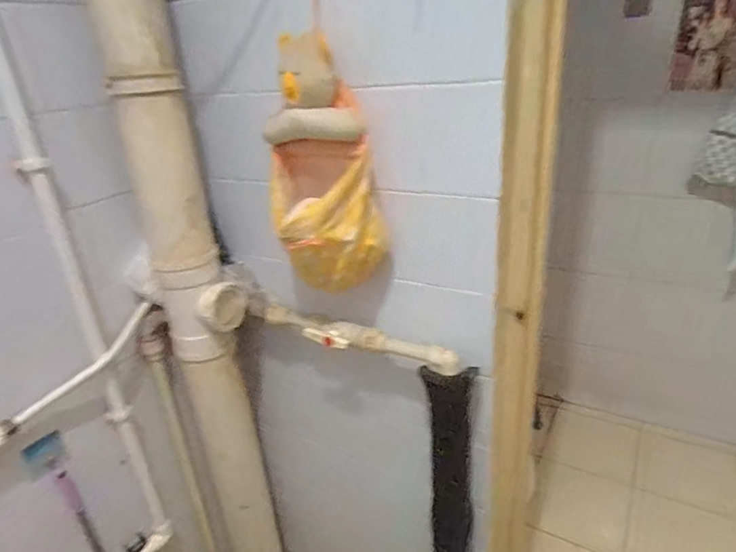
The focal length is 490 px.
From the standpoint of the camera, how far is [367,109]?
0.709m

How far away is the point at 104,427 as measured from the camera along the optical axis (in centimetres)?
92.8

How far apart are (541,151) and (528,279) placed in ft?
0.640

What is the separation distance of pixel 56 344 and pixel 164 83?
1.593 feet

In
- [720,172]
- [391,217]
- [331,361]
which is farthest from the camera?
[720,172]

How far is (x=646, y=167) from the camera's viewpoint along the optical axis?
1.604m

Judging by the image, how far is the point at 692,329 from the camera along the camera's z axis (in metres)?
1.693

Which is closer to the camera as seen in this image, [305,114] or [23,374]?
[305,114]

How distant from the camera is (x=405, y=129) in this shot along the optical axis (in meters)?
0.716

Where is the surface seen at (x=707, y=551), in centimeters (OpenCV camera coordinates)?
(102.5, 83.3, 147.3)

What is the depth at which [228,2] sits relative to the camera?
2.546ft

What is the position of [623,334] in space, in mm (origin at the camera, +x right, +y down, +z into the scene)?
(946, 217, 1802)

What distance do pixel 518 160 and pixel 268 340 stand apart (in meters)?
0.646

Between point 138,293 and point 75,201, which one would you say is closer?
point 75,201

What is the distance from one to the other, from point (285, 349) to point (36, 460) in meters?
0.473

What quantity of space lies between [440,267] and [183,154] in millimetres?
475

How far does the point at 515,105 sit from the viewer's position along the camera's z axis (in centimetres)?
64.3

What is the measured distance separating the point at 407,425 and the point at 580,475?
1031mm

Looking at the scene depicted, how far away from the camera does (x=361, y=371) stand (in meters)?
1.009

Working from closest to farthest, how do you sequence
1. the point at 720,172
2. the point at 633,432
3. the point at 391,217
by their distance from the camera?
the point at 391,217, the point at 720,172, the point at 633,432

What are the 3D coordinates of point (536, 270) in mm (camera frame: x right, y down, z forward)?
(262, -8, 756)

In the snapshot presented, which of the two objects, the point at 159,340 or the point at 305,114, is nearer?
the point at 305,114

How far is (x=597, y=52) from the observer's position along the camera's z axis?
1584 mm
